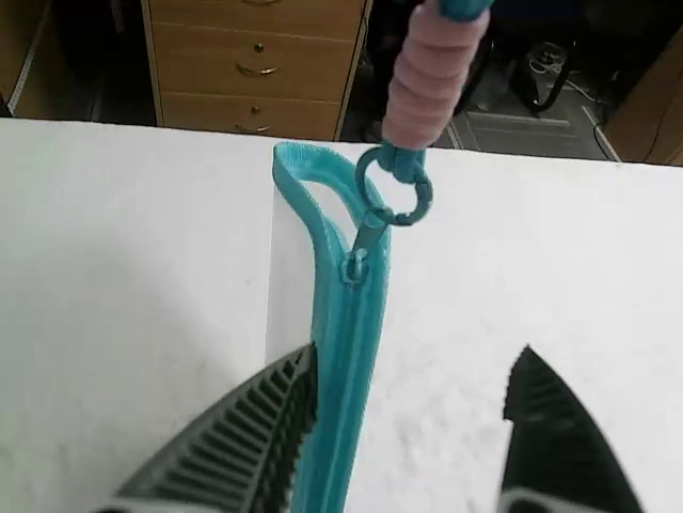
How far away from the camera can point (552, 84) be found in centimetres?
189.8

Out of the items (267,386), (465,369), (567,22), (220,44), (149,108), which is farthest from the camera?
(567,22)

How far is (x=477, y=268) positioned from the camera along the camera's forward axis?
45.4 centimetres

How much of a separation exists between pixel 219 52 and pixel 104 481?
0.948m

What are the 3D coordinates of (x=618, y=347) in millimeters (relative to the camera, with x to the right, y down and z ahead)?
(247, 80, 431)

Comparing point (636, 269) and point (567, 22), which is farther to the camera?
point (567, 22)

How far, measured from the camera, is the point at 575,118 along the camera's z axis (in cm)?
180.5

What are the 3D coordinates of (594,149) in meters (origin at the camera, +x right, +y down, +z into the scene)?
(0.893, -0.383, 1.705)

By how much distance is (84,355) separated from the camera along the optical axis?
1.104 ft

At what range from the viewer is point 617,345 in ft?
1.419

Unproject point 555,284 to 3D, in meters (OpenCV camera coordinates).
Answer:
(0.204, 0.026, 0.460)

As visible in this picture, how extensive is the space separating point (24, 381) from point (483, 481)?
1.052ft

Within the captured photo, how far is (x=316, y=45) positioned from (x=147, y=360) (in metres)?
0.917

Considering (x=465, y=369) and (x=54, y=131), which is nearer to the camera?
(x=465, y=369)

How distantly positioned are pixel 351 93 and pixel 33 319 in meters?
1.419

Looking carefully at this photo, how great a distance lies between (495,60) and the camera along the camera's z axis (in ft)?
5.941

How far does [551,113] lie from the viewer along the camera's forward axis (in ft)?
5.783

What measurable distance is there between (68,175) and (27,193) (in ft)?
0.118

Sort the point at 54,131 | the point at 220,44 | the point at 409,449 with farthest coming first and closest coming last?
the point at 220,44
the point at 54,131
the point at 409,449

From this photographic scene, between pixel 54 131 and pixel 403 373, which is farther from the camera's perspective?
pixel 54 131

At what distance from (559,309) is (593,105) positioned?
5.697ft

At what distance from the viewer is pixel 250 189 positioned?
1.489 feet

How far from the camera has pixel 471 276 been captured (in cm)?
44.7
